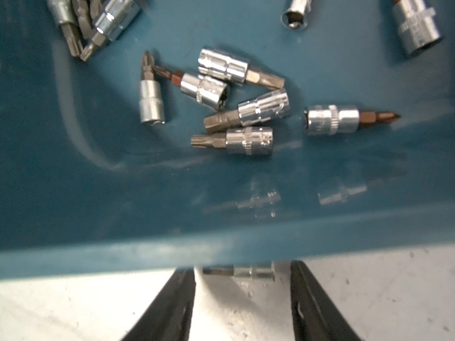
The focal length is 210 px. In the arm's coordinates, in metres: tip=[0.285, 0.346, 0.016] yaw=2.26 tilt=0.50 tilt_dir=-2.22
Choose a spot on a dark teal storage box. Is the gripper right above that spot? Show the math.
Dark teal storage box: at (60, 140)
Going straight down, the gripper lands at: (245, 270)
Offset right in the image: about -0.086 m
Offset up in the image: about 0.056 m
Image right, in the arm's axes = (cos(yaw), sin(yaw)) = (cos(2.26), sin(2.26)) = (-0.636, 0.772)
Image up, in the arm's axes = (-sin(yaw), cos(yaw)) = (-0.772, -0.636)
Move = offset right * image right + offset up * image up = -0.086 * (-0.636, 0.772) + 0.056 * (-0.772, -0.636) = (0.011, -0.102) m
Goal = tip + move = (0.285, 0.346) + (0.011, -0.102) = (0.296, 0.244) m
Distance to move = sqrt(0.011^2 + (-0.102)^2) = 0.103 m
Lined up (within 0.02 m)? 0.103 >= 0.02, so no
